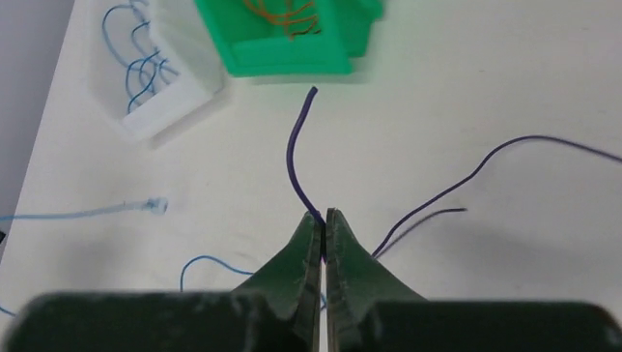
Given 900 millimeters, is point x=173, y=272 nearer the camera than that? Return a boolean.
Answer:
True
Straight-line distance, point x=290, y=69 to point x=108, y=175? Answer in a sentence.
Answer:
The segment joining point x=290, y=69 and point x=108, y=175 has a length of 298 millimeters.
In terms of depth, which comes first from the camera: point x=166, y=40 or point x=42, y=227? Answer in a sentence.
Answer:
Depth-wise, of point x=166, y=40 and point x=42, y=227, the nearer is point x=166, y=40.
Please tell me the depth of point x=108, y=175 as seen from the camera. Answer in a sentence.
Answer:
From the lens, point x=108, y=175 is about 491 millimeters away.
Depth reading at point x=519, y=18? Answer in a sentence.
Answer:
Measured from the camera, point x=519, y=18 is 243 millimeters away.
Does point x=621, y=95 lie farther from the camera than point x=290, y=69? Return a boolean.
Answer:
False
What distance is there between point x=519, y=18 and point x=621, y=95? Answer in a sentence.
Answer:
Going straight from point x=519, y=18 to point x=621, y=95 covers 74 millimeters.
